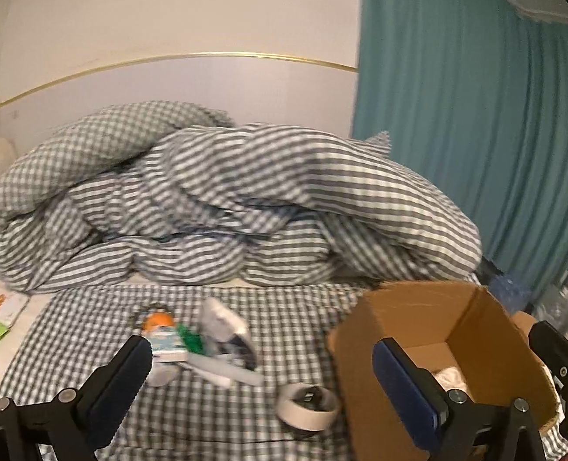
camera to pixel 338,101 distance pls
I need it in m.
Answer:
1.262 metres
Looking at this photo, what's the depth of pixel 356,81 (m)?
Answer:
1.218 metres
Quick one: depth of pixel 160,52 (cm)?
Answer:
99.9 centimetres
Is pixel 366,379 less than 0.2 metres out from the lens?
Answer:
No
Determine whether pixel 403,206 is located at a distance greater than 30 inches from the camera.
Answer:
No
